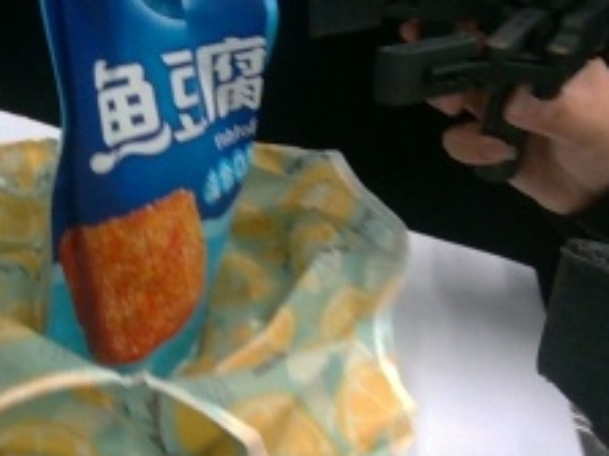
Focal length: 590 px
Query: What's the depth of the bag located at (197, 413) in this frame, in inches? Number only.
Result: 8.0
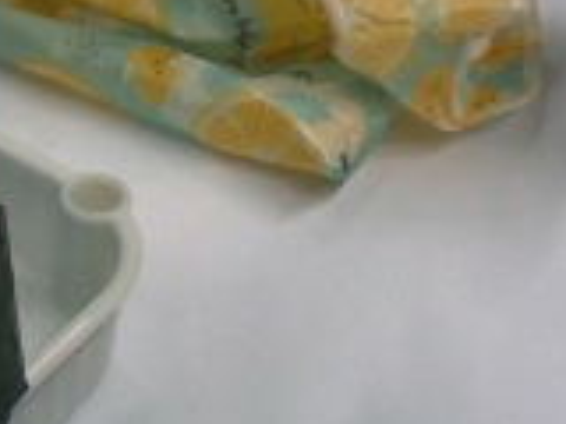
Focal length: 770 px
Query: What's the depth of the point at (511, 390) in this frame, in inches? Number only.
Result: 8.3
